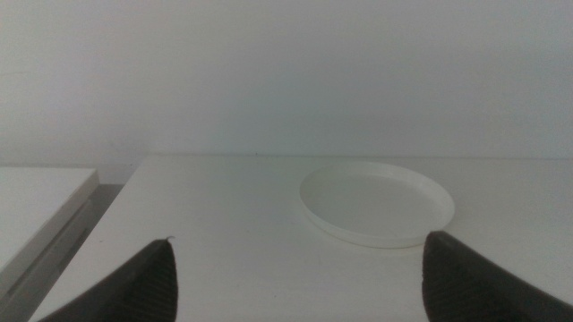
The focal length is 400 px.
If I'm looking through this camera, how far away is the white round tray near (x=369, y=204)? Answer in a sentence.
The distance between the lens and the white round tray near (x=369, y=204) is 50.2 cm.
